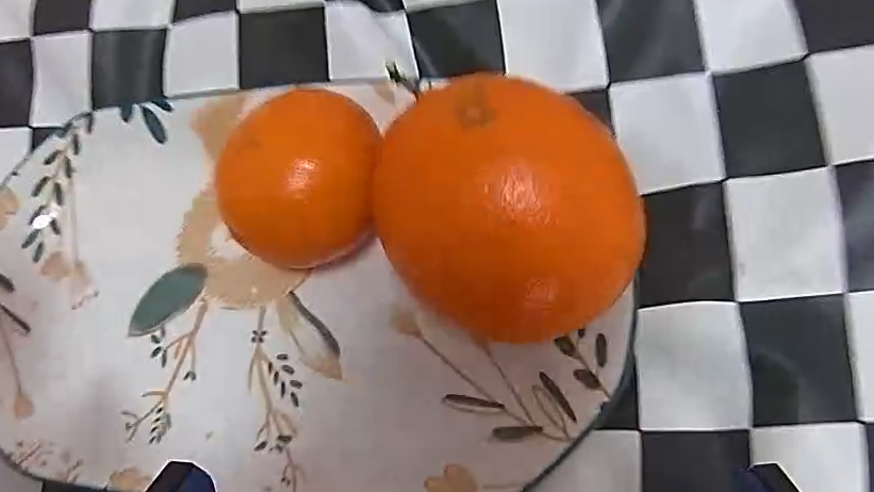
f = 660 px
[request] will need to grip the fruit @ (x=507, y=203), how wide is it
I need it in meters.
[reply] Roughly 0.084 meters
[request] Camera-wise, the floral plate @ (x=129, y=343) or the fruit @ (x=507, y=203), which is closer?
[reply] The fruit
